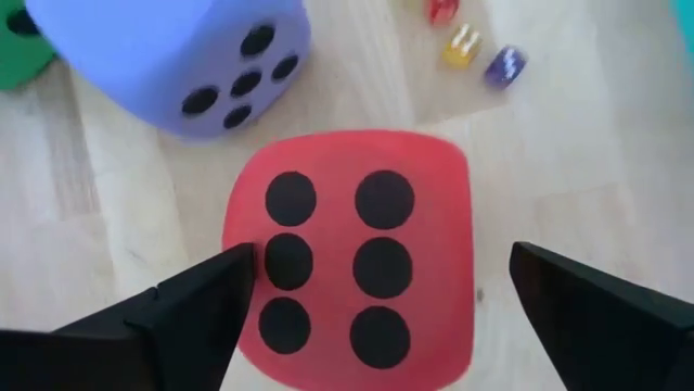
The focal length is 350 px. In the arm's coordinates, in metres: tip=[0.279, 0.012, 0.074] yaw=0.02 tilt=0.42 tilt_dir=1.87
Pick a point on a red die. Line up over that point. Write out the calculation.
Red die: pixel (352, 261)
Spot straight below the gripper: (382, 257)
Gap right in the picture ≈ -0.008 m
Gap up in the picture ≈ -0.001 m
Picture right, in the arm's axes = (cos(yaw), sin(yaw)) = (cos(0.02), sin(0.02)) = (1.000, 0.020)
Picture up, in the arm's axes = (-sin(yaw), cos(yaw)) = (-0.020, 1.000)
Move = gap right × picture right + gap up × picture up = -0.008 × (1.000, 0.020) + (-0.001) × (-0.020, 1.000) = (-0.008, -0.001) m
Target = tip + move = (0.279, 0.012) + (-0.008, -0.001) = (0.271, 0.011) m
Distance to move = √((-0.008)² + (-0.001)²) = 0.008 m
Lined up before moving (within 0.02 m)? 0.008 < 0.02, so yes
